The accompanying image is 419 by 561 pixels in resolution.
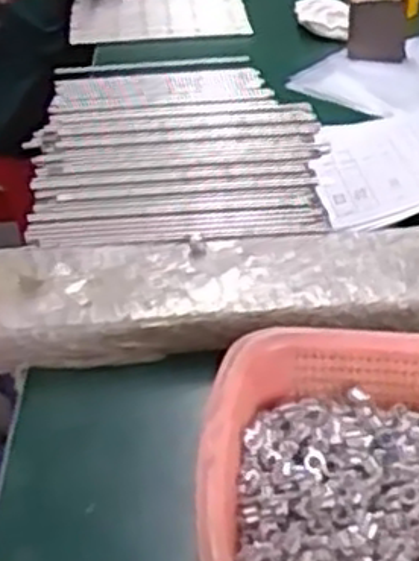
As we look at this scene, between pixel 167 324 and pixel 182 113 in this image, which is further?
pixel 182 113

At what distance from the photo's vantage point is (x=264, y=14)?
1266 mm

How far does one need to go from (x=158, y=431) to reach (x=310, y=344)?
125 millimetres

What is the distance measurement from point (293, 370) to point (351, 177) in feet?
1.094

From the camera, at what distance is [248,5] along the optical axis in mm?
1288

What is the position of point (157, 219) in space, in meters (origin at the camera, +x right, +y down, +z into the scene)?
(-0.044, -0.051, 0.800)

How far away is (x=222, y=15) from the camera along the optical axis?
1257mm

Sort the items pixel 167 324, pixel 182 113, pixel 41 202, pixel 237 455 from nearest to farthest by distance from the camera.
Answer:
pixel 237 455 → pixel 167 324 → pixel 41 202 → pixel 182 113

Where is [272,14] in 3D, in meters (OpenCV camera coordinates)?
(0.085, -0.357, 1.265)

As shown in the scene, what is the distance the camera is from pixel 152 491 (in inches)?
24.91

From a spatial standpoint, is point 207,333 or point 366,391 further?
point 207,333

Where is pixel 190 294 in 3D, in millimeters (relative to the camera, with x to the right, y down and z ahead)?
(-14, 10, 730)

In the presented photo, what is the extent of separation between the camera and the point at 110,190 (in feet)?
2.693

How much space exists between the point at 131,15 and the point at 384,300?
69.7 centimetres

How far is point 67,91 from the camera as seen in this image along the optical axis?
1102mm

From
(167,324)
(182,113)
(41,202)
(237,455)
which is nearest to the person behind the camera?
(237,455)

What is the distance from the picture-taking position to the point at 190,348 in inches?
28.37

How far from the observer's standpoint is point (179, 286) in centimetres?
73.6

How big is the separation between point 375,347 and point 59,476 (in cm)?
22.3

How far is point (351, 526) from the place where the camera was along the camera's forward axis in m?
0.557

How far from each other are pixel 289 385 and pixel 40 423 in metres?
0.174

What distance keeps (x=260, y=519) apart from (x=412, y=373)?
0.147 metres
